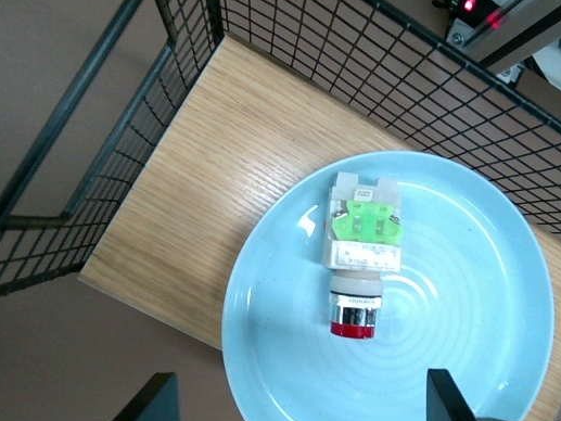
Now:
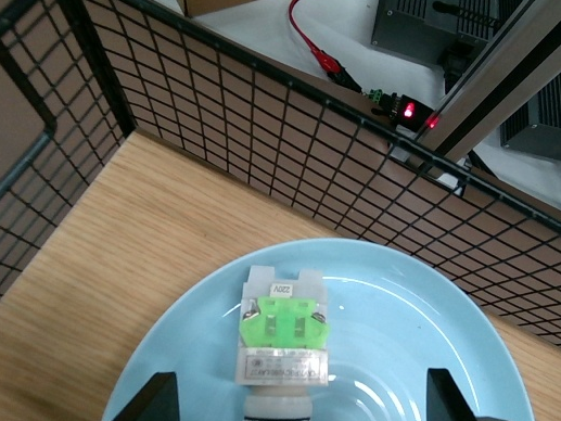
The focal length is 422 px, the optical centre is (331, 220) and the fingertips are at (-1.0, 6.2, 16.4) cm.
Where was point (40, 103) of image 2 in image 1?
[171, 23]
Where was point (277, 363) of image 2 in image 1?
[361, 254]
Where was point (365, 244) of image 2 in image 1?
[433, 157]
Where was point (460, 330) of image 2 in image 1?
[504, 235]
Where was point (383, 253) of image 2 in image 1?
[448, 166]
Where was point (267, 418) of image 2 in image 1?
[349, 293]
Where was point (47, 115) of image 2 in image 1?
[173, 31]
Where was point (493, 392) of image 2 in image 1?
[523, 285]
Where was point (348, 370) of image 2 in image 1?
[410, 261]
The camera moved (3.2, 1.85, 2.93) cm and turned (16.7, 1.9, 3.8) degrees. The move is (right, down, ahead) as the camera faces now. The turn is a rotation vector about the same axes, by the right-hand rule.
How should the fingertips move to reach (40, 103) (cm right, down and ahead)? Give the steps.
Same point in image 1: (171, 23)
Lens distortion: small
Corrected for the turn = (171, 23) rotated by (-16.7, -1.9, -3.8) degrees = (161, 167)
Disparity in x = 161 − 40 = 121 px
Pixels from centre = 161 − 331 = -170 px
Depth = (focal length × move right − pixels from centre × move ahead) / disparity = (422 × 3.2 − (-170) × 2.93) / 121 = (1350.4 − (-498.1)) / 121 = 1848.5 / 121 = 15.3 cm
Right of the camera ≈ -10.7 cm
Down from the camera ≈ -4.3 cm
Offset = (right, down, depth) − fingertips = (-10.7, -4.3, 15.3) − (-1.0, 6.2, 16.4) = (-9.7, -10.5, -1.1) cm
Between the fingers? no
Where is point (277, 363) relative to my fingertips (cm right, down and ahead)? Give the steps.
Same point in image 1: (361, 254)
Lens distortion: small
Corrected for the turn = (361, 254) rotated by (-16.7, -1.9, -3.8) degrees = (355, 382)
Disparity in x = 355 − 277 = 78 px
Pixels from centre = 355 − 331 = 24 px
Depth = (focal length × move right − pixels from centre × move ahead) / disparity = (422 × 3.2 − 24 × 2.93) / 78 = (1350.4 − 70.32) / 78 = 1280.08 / 78 = 16.4 cm
Right of the camera = (x − centre x) × depth / focal length = (277 − 331) × 16.4 / 422 = -2.1 cm
Down from the camera = (y − centre y) × depth / focal length = (363 − 220) × 16.4 / 422 = 5.6 cm
Offset = (right, down, depth) − fingertips = (-2.1, 5.6, 16.4) − (-1.0, 6.2, 16.4) = (-1.1, -0.6, 0.0) cm
Between the fingers? yes
